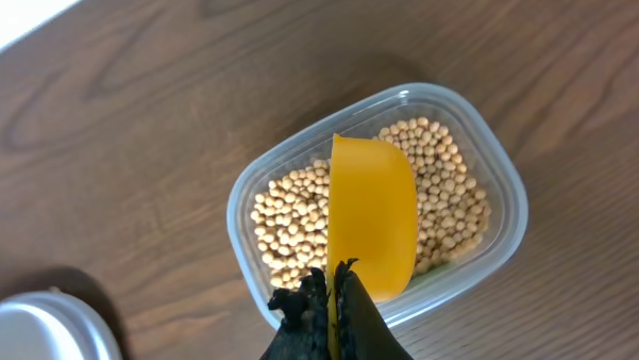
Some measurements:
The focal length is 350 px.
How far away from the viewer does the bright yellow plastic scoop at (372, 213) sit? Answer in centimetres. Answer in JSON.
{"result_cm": 10.6}

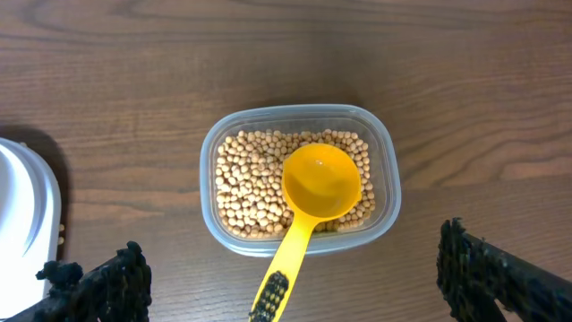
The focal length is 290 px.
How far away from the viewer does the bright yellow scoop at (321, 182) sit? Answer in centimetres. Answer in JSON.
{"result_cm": 24.9}

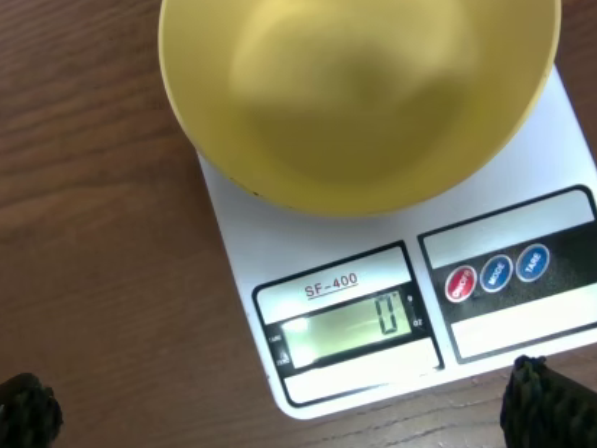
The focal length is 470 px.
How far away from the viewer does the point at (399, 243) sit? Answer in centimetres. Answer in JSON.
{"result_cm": 19.5}

